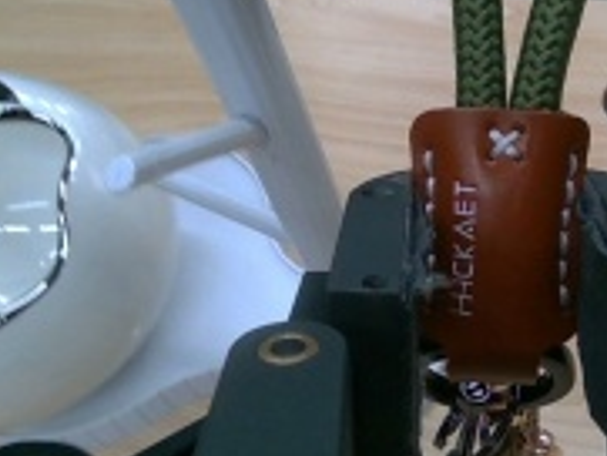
The distance between the camera and the spot at column 102, row 320 comes out to 26 centimeters.
Between the keychain at column 498, row 236 and the spot at column 246, row 269, the lens is nearest to the keychain at column 498, row 236.
Relative to the camera, the spot at column 283, row 98 sits at a depth of 18 centimeters.
The depth of the spot at column 179, row 310 is 32 centimeters.
Along the camera's viewing axis, the spot at column 223, row 95 is 18 centimeters out.
The segment joining the keychain at column 498, row 236 and the spot at column 246, row 269 has a length of 25 centimeters.
